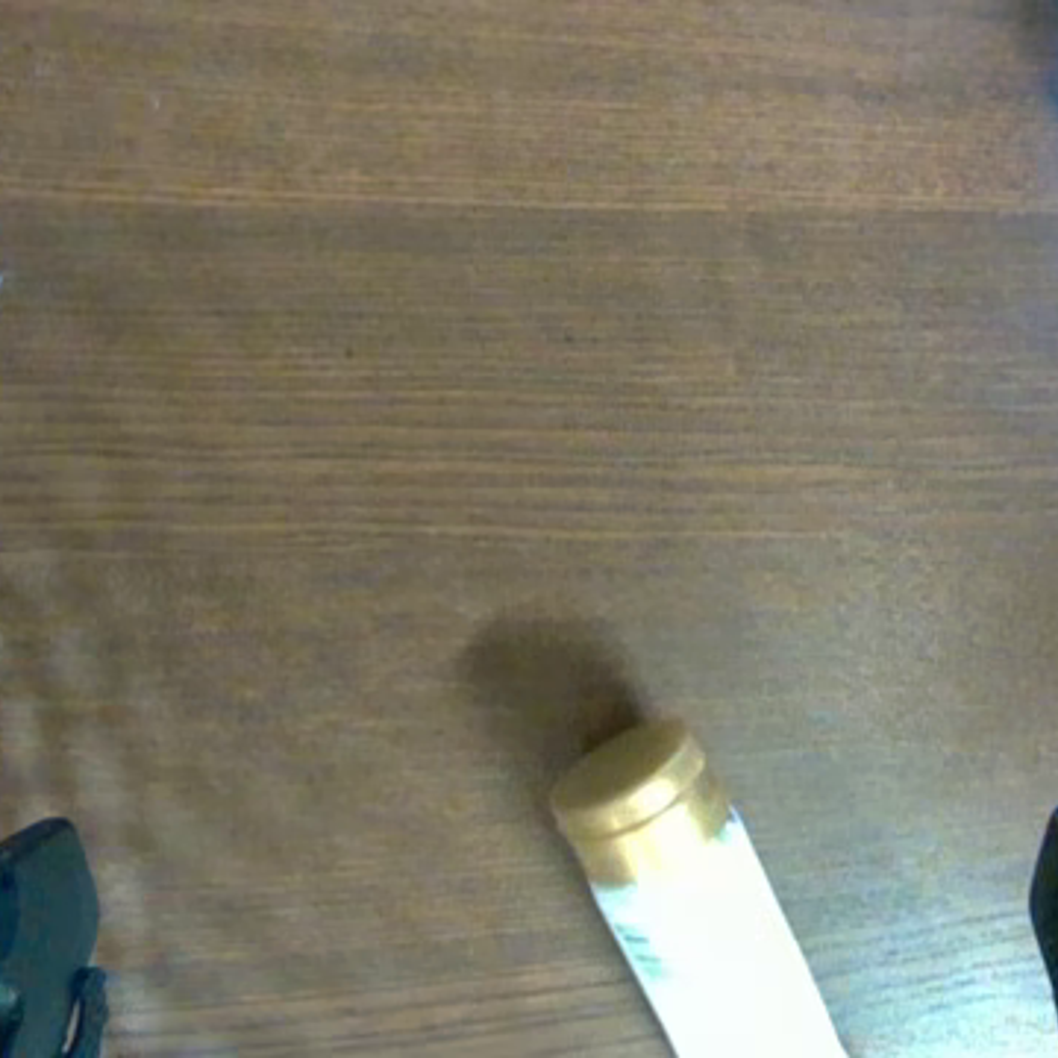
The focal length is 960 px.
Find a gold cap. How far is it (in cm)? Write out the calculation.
Pixel: (642, 806)
Edge pixels: (574, 845), (705, 768)
Size in pixels = √((705 − 574)² + (845 − 768)²) = 152 px
Physical size ≈ 4.3 cm
Distance from the camera = focal length × physical size ÷ size in pixels = 960 × 4.3 ÷ 152 = 27.2 cm
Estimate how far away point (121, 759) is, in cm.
29.1
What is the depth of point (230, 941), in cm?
29.8
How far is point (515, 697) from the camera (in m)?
0.30
